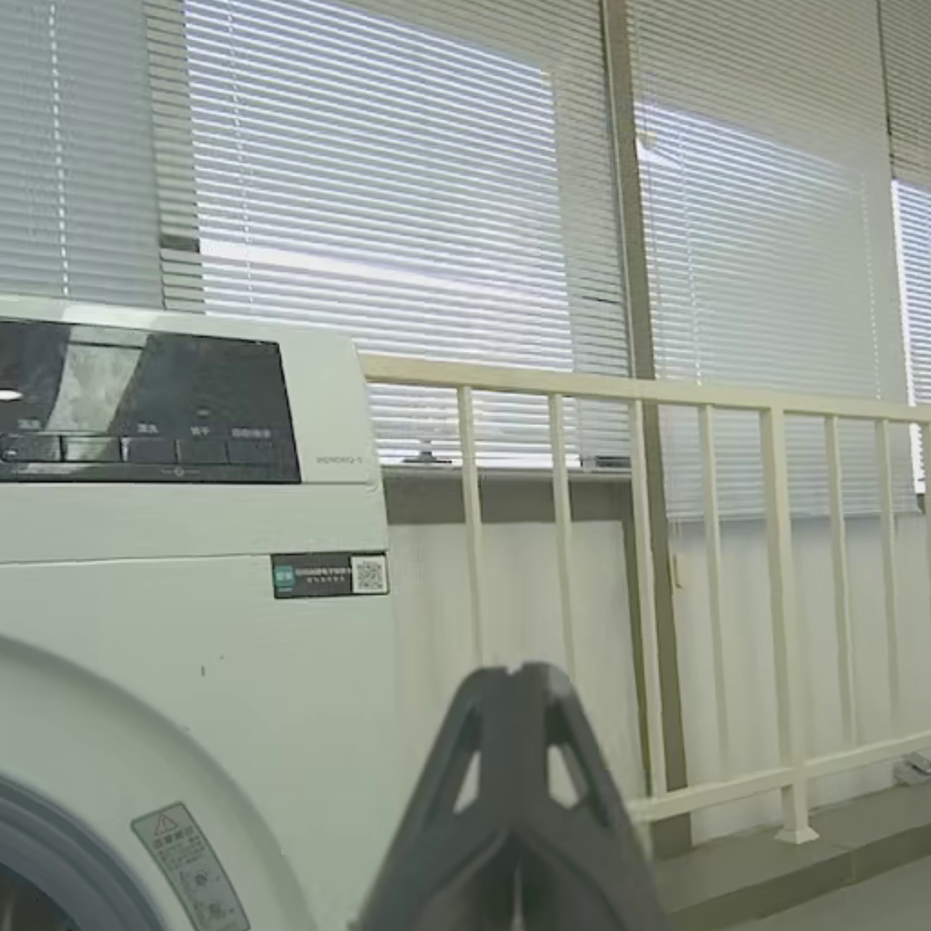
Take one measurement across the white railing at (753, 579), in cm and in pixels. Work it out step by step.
Real size ≈ 77.5 cm
Opposite edges: (735, 801), (770, 391)
Size in the image = sqrt((770 - 735)^2 + (801 - 391)^2) = 411 px
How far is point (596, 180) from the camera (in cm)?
176.1
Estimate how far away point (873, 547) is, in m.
1.91
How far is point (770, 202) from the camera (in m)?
2.02
